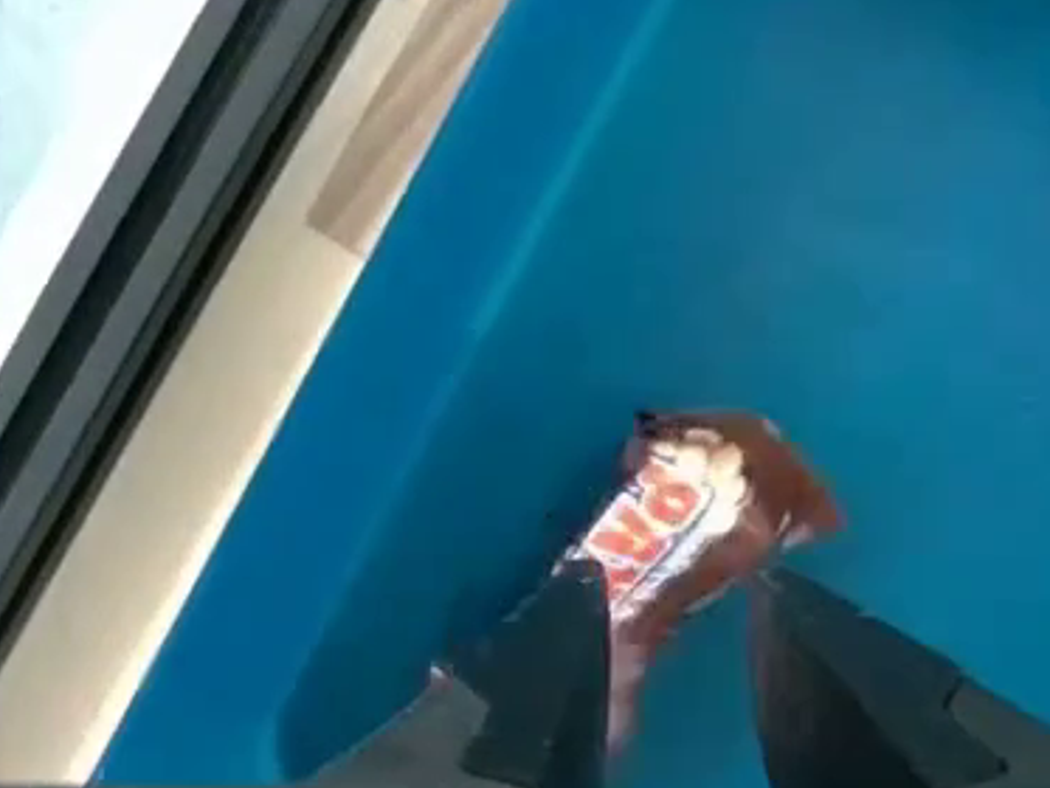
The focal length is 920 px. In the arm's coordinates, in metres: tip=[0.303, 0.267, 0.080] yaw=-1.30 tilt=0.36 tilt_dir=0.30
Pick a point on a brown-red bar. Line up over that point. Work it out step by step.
Brown-red bar: pixel (679, 522)
Spot straight below the gripper: (659, 551)
Offset right in the image: about 0.004 m
Offset up in the image: about 0.005 m
Image right, in the arm's axes = (cos(yaw), sin(yaw)) = (cos(-1.30), sin(-1.30)) = (0.267, -0.964)
Image up, in the arm's axes = (-sin(yaw), cos(yaw)) = (0.964, 0.267)
Move = offset right * image right + offset up * image up = 0.004 * (0.267, -0.964) + 0.005 * (0.964, 0.267) = (0.006, -0.003) m
New position = tip + move = (0.303, 0.267) + (0.006, -0.003) = (0.309, 0.264) m
Length of the move = sqrt(0.006^2 + (-0.003)^2) = 0.007 m
Lined up before the move (within 0.02 m)? 0.007 < 0.02, so yes
